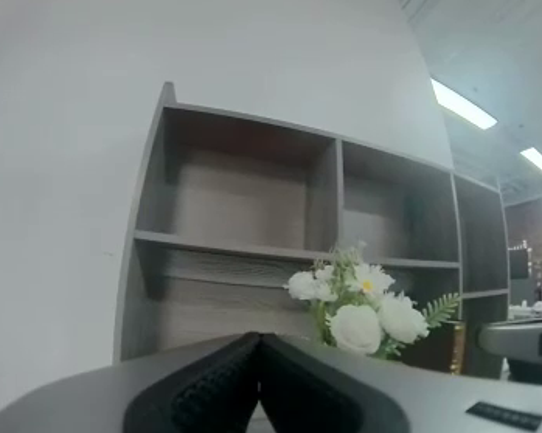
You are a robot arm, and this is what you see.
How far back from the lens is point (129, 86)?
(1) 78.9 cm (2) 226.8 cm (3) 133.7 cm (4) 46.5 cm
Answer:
(4)
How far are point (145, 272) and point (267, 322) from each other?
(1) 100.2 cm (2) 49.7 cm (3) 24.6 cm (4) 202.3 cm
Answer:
(3)
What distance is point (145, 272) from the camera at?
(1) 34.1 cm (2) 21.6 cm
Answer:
(1)
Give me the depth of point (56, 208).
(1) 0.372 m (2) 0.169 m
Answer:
(1)
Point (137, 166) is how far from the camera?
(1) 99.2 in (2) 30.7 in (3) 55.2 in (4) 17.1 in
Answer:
(4)
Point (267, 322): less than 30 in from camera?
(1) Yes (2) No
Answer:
(1)
